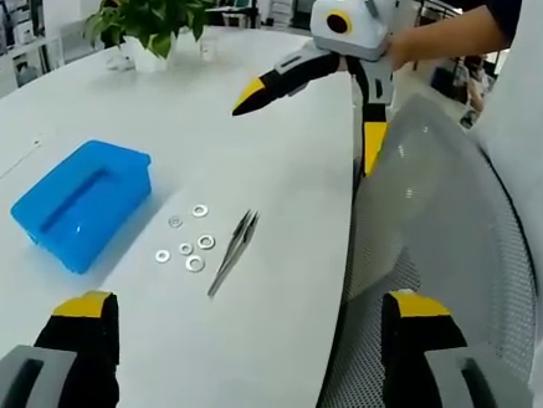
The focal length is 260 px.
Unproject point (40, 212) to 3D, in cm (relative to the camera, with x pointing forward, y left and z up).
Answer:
(23.8, 29.2, -1.9)

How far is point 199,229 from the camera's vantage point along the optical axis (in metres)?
0.295

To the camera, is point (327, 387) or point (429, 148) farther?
point (429, 148)

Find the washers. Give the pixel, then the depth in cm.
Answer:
[185, 248], 27.3 cm

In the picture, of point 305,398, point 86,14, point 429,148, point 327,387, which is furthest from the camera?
point 86,14

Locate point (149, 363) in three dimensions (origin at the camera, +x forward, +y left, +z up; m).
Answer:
(0.178, 0.100, -0.141)

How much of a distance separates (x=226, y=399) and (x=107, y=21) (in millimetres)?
834

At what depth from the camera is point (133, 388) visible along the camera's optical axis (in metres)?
0.157

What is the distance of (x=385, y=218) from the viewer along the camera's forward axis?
0.342 meters

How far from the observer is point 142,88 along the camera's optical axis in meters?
0.576

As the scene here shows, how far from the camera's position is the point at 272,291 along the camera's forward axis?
252 millimetres

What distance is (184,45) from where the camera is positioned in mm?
999

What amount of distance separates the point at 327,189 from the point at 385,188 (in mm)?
92

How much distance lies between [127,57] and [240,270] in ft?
2.661

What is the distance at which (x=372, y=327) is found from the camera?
0.237 metres

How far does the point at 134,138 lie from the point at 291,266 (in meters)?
0.347

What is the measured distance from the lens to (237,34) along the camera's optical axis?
1.314m

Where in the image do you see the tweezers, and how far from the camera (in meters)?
[234, 250], 0.281 meters

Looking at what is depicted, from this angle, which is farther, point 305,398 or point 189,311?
point 189,311
